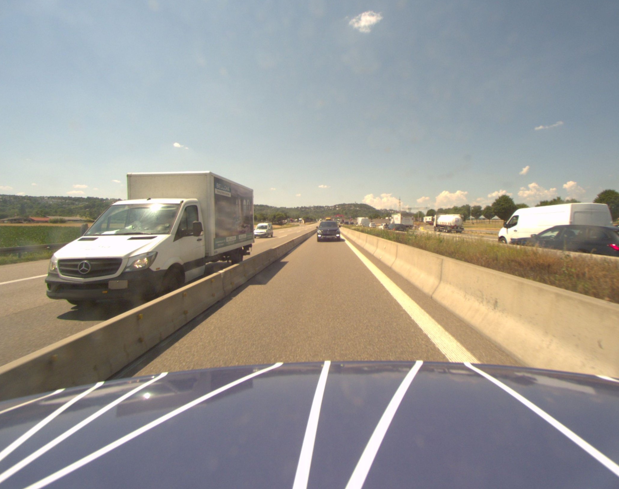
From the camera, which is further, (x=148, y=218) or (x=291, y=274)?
(x=291, y=274)

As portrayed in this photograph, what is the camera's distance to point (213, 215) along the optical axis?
755 cm

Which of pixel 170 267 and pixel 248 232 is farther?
pixel 248 232

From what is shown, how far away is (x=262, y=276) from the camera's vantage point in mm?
8772

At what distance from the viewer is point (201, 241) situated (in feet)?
20.9

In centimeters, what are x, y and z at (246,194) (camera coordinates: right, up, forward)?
(-240, 193, 1056)

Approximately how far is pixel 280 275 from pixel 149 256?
14.3 feet

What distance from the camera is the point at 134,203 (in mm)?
7561

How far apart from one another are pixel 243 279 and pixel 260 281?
0.88m

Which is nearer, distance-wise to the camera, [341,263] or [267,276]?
[267,276]

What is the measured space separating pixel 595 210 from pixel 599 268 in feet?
28.2

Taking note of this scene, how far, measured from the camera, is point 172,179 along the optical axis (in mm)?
7359

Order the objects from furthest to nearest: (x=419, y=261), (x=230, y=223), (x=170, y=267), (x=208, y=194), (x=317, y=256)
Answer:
(x=317, y=256), (x=230, y=223), (x=208, y=194), (x=419, y=261), (x=170, y=267)

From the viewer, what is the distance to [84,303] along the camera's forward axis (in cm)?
514

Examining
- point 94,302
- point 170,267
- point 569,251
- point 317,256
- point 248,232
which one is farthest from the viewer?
point 317,256

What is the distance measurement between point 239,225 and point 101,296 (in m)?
4.93

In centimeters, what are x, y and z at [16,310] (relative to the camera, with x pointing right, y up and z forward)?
(-622, -138, 635)

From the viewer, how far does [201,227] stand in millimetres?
7198

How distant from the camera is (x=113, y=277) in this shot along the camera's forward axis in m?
5.13

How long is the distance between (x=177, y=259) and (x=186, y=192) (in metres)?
2.20

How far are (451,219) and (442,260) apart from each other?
45.3 meters

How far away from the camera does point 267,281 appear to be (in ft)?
26.9

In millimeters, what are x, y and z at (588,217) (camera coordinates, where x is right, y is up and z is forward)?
(11513, 1091, 10394)
